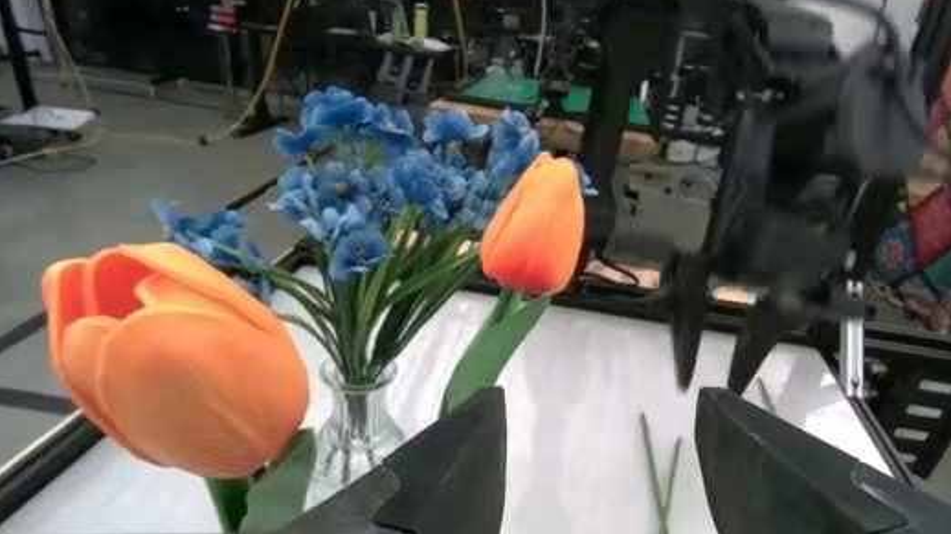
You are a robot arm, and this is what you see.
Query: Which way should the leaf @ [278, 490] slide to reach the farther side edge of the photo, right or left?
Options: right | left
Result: right
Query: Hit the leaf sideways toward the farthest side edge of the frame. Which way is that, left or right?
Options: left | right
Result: right
